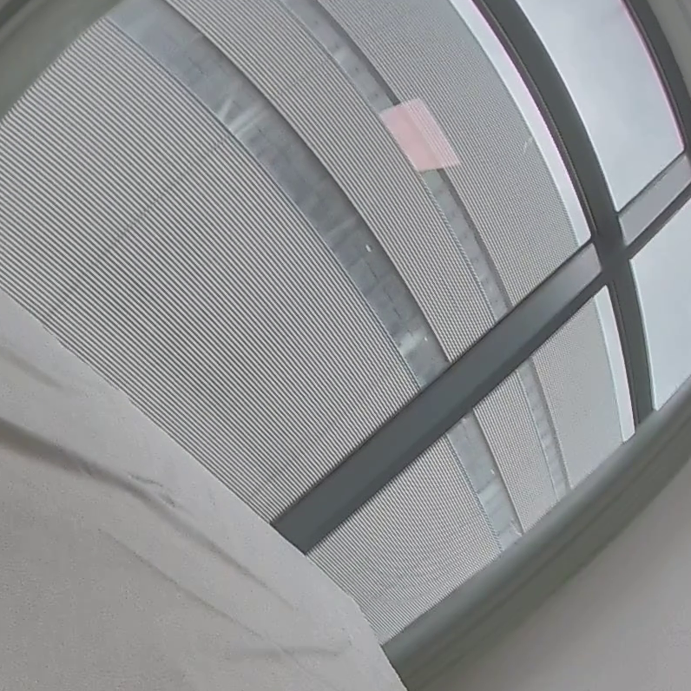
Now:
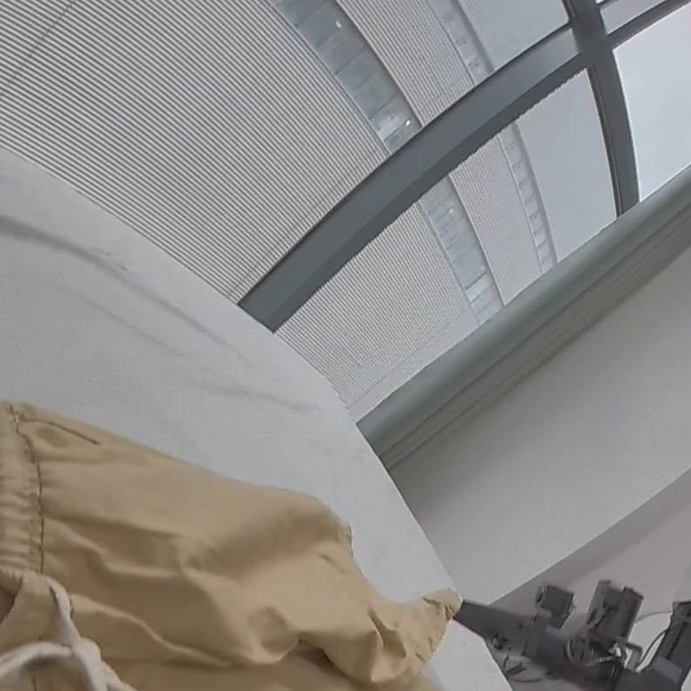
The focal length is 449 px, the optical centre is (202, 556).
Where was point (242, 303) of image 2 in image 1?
[276, 524]
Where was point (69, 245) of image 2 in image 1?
[116, 478]
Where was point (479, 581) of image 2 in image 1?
out of view
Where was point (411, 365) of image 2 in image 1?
[434, 589]
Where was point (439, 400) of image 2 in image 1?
[462, 624]
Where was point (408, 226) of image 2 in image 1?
[437, 456]
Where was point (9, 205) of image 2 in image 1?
[60, 425]
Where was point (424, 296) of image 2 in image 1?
[449, 522]
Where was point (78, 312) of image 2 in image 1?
[118, 572]
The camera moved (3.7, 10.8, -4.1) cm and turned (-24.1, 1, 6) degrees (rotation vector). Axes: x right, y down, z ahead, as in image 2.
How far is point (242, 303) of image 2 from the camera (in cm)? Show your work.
Same point in image 1: (276, 524)
Lens distortion: too large to triangulate
Depth ~ 138.3 cm
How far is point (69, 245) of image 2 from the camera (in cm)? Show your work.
Same point in image 1: (116, 478)
Lens distortion: too large to triangulate
Depth ~ 51.5 cm
